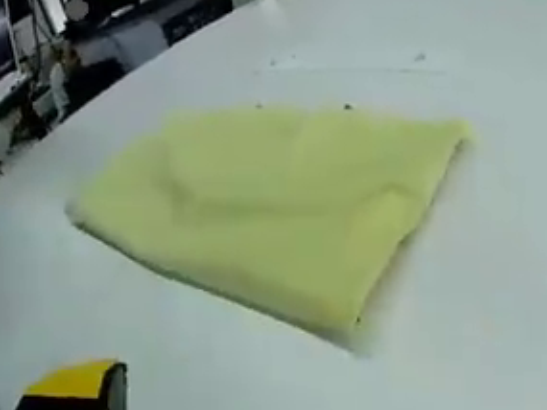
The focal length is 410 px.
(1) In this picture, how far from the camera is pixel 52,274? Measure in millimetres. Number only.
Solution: 365
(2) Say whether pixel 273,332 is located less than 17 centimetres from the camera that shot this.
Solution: No.
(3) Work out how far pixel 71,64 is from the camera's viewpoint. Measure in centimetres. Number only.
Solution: 285.0
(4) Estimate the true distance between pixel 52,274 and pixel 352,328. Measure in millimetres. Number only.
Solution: 307
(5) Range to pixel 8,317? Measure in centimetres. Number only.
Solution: 33.9
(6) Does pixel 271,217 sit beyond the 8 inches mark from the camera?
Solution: Yes.
